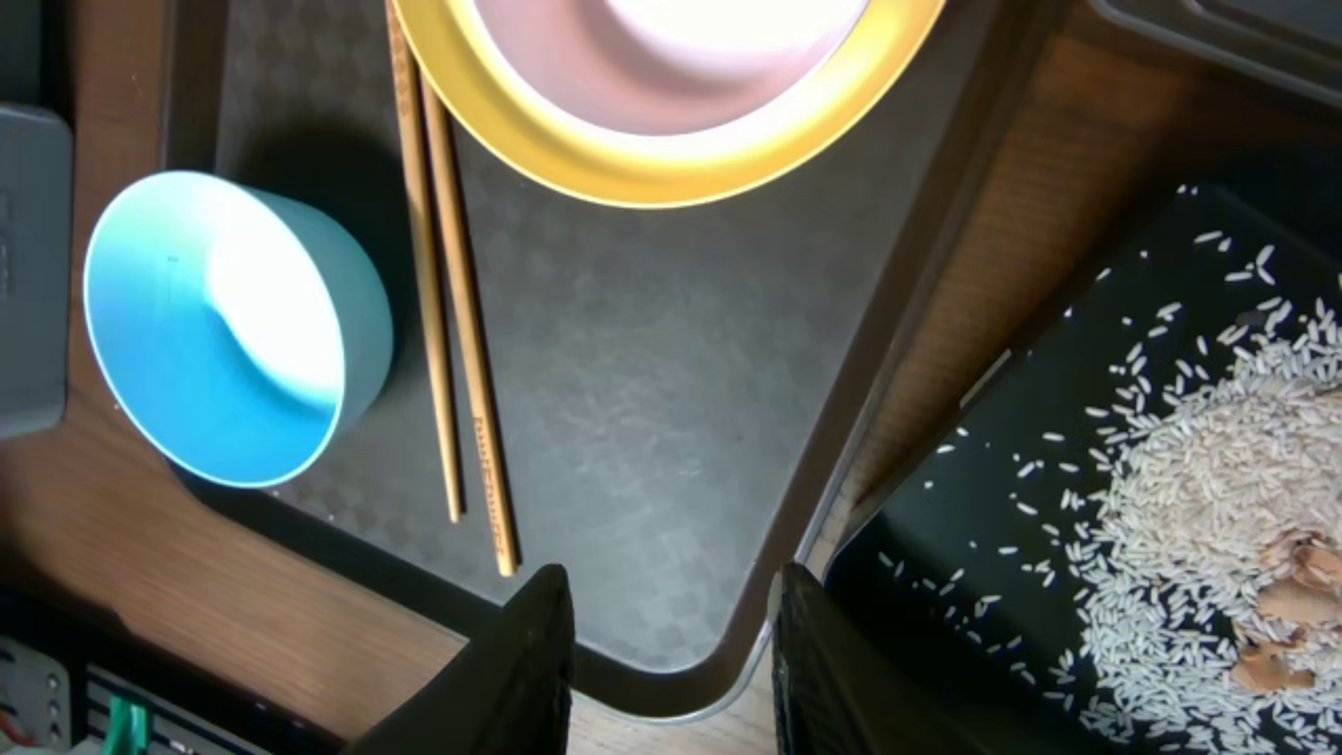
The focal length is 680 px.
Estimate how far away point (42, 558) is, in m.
0.390
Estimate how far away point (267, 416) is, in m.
0.299
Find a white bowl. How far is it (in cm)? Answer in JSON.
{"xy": [672, 42], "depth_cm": 22.3}
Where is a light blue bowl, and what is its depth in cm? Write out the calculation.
Position in the image: (231, 326)
Opposite edges: (130, 418), (326, 214)
Apparent span = √((326 − 130)² + (418 − 214)²) = 283 px
Physical span ≈ 11.6 cm
Distance from the camera = focal length × physical span ÷ apparent span = 680 × 11.6 ÷ 283 = 27.9 cm
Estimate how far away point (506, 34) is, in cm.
20.5
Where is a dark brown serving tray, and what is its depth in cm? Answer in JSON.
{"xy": [672, 420], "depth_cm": 26.2}
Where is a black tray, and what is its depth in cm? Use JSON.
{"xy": [986, 546], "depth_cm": 24.4}
